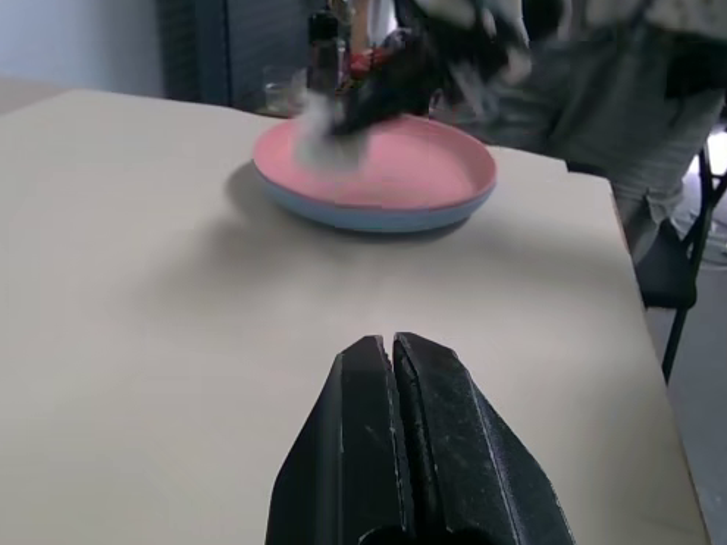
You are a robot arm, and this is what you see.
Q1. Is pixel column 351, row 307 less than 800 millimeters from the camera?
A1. Yes

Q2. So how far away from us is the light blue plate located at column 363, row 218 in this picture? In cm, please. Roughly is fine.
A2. 38 centimeters

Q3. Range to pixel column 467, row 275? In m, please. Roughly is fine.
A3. 0.36 meters

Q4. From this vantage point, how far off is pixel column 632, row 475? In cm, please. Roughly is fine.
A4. 24 centimeters

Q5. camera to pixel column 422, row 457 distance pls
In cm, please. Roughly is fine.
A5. 6 centimeters

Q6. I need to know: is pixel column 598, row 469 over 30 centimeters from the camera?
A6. No

